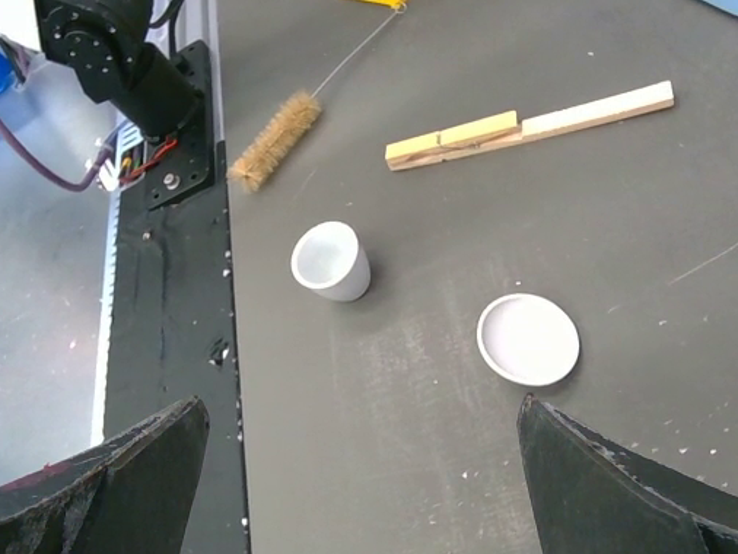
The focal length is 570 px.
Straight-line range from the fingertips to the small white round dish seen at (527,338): 6.8 inches.
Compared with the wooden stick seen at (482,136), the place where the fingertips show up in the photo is lower.
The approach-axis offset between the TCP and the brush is 13.4 inches.
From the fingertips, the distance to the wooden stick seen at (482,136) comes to 10.5 inches.
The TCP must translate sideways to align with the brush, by 2.2 inches to the left.
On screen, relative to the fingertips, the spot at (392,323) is higher.
